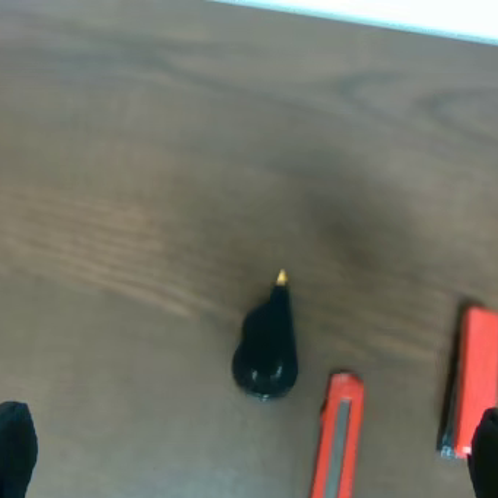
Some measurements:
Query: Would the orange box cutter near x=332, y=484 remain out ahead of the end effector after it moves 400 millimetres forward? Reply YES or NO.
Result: NO
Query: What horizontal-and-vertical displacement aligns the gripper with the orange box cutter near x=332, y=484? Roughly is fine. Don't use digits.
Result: Right: fifty-four millimetres, down: one hundred ninety-two millimetres
